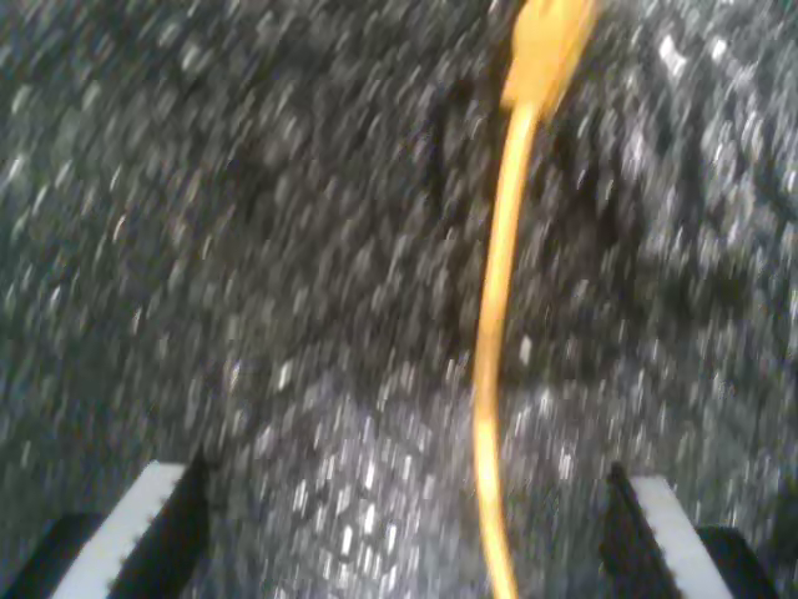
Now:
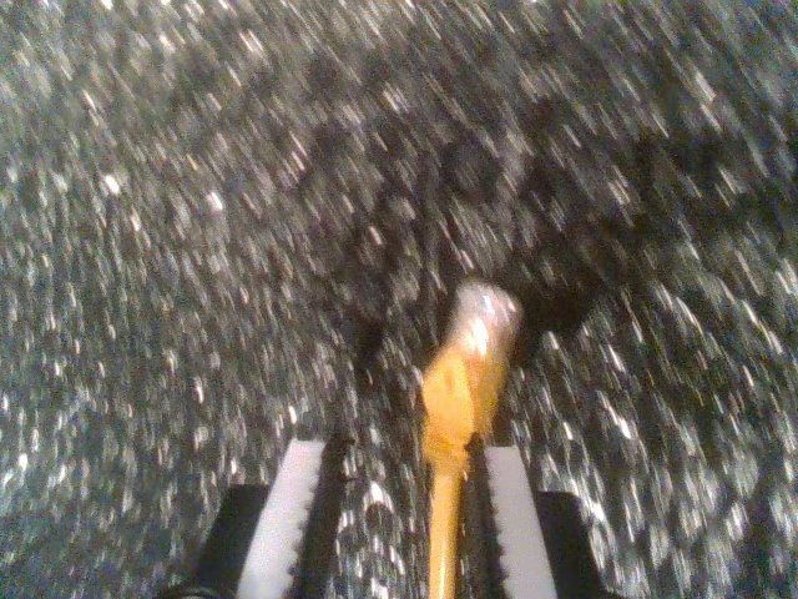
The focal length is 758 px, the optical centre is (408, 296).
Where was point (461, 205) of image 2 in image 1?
out of view
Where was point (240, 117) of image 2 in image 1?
out of view
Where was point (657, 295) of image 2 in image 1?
out of view
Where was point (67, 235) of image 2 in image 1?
out of view
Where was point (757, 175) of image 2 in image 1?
out of view
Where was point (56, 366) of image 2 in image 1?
out of view
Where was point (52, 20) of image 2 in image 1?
out of view
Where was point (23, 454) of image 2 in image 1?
out of view
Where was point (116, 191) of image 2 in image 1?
out of view
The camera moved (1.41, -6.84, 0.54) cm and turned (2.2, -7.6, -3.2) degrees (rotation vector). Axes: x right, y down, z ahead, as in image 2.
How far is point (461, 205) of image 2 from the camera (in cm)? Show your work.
Match in image 1: out of view, so can't triangulate
Estimated depth ≈ 16.6 cm
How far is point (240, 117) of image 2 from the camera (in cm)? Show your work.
Match in image 1: out of view, so can't triangulate
Estimated depth ≈ 16.7 cm
